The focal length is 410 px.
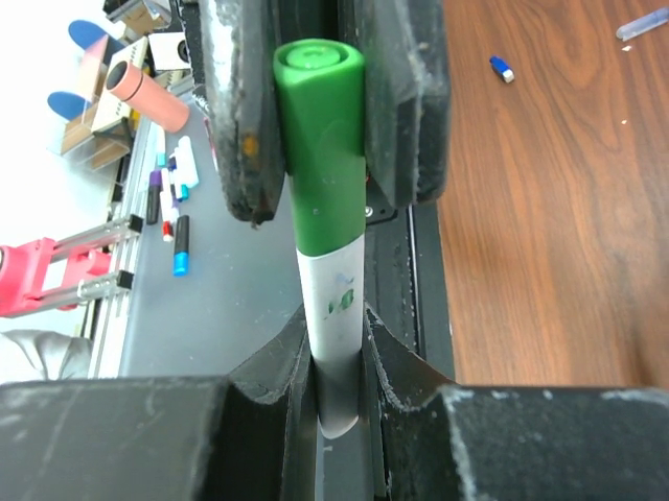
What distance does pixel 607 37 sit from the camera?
43.4cm

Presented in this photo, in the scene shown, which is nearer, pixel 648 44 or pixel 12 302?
pixel 648 44

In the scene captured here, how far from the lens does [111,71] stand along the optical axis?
713mm

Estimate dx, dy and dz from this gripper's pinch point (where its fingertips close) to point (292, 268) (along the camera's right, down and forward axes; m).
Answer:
(-0.065, -0.002, 0.393)

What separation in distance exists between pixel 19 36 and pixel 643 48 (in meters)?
2.658

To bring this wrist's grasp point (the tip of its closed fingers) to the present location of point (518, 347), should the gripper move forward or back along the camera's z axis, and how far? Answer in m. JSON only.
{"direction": "forward", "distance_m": 0.235}

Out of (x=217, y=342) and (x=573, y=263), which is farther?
(x=217, y=342)

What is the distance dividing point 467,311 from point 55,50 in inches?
104.52

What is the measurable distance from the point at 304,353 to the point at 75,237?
899 mm

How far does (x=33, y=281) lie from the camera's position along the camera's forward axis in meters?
0.816

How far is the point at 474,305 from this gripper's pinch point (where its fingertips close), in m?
0.302

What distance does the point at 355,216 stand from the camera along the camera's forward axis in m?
0.071

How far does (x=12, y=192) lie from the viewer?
1918 millimetres

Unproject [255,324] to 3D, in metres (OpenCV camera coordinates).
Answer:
(-0.116, 0.089, 0.545)

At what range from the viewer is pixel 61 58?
2.168 m

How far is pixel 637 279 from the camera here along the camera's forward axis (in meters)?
0.353

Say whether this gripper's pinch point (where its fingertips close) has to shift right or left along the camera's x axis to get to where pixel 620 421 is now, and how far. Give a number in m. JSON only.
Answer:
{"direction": "right", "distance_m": 0.023}

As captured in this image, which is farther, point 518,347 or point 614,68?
point 614,68

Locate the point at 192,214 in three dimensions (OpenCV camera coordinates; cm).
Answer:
(-25.0, -7.1, 68.3)

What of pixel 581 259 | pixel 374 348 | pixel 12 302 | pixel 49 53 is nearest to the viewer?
pixel 374 348

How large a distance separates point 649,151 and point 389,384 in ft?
1.409

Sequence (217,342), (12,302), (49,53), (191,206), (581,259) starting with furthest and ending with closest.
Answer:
(49,53) → (12,302) → (191,206) → (217,342) → (581,259)

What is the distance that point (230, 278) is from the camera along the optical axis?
59.3cm

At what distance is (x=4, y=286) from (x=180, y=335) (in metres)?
0.469

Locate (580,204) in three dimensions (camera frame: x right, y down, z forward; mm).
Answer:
(231, -51, 396)

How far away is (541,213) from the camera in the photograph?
412 mm

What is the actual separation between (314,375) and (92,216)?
8.311ft
